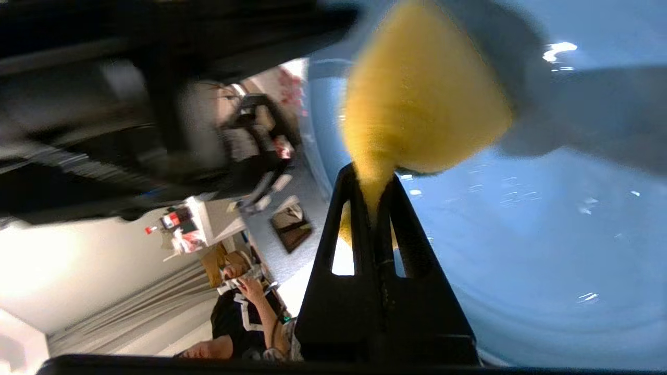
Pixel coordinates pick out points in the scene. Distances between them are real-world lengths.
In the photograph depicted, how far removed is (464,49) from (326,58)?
75mm

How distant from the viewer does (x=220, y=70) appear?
0.136m

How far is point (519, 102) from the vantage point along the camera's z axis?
12.8cm

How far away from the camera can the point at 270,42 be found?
0.135m

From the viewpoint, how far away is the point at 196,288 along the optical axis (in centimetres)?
360.6

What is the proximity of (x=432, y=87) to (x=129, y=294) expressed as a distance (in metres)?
4.265

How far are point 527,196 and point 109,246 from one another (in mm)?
3810

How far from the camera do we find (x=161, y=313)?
3.450m

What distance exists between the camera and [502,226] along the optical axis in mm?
165

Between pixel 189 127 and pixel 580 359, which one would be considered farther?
pixel 580 359

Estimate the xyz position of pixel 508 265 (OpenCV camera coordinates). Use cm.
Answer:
(8.9, 4.0, 17.1)

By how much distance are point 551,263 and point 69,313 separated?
4.383 m

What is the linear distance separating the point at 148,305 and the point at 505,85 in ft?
13.506

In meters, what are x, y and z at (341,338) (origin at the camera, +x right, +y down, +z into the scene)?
(0.002, 0.032, 0.070)

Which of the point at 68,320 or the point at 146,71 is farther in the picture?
the point at 68,320

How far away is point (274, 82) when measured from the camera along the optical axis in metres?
0.386

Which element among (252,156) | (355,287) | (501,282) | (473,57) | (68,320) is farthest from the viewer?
(68,320)

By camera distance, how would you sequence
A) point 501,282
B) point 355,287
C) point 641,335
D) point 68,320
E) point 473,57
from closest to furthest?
point 355,287
point 473,57
point 641,335
point 501,282
point 68,320

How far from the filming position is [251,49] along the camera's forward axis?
13.3 centimetres

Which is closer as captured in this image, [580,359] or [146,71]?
[146,71]

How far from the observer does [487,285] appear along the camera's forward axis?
18.6 centimetres

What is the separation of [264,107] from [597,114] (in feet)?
1.142

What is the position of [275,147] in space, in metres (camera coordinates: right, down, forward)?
(-0.068, -0.046, 0.390)
